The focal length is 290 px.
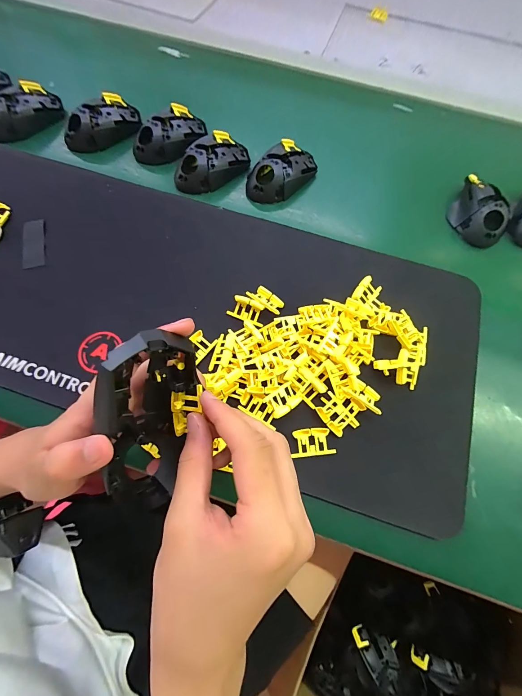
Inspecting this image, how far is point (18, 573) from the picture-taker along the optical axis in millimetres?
298

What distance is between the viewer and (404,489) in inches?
11.09

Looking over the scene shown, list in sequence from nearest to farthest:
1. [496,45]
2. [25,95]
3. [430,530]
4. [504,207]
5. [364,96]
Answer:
[430,530] < [504,207] < [25,95] < [364,96] < [496,45]

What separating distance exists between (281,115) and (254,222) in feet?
1.360

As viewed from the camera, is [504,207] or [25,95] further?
[25,95]

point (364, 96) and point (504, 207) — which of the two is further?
point (364, 96)

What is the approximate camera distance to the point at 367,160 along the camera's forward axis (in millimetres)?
641

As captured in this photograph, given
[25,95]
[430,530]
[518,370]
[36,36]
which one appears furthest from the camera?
[36,36]

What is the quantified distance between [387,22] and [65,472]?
1.026 metres

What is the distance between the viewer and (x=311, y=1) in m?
0.698

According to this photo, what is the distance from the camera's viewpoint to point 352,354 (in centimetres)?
31.1

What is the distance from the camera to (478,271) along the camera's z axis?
0.391 metres

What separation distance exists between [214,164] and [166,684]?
0.497 metres

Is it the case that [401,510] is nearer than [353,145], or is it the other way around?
[401,510]

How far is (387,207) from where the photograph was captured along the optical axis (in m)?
0.732

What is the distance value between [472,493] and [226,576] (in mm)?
264

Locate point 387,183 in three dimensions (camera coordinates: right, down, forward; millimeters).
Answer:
(299, -389, 678)

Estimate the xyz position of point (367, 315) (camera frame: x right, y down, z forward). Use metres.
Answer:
(0.118, -0.036, 0.319)

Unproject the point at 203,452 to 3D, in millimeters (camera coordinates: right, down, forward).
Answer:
(-35, 63, 173)

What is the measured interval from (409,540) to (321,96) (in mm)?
727

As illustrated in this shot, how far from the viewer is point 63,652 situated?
0.856ft

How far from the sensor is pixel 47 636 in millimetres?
264

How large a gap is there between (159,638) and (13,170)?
1.860ft
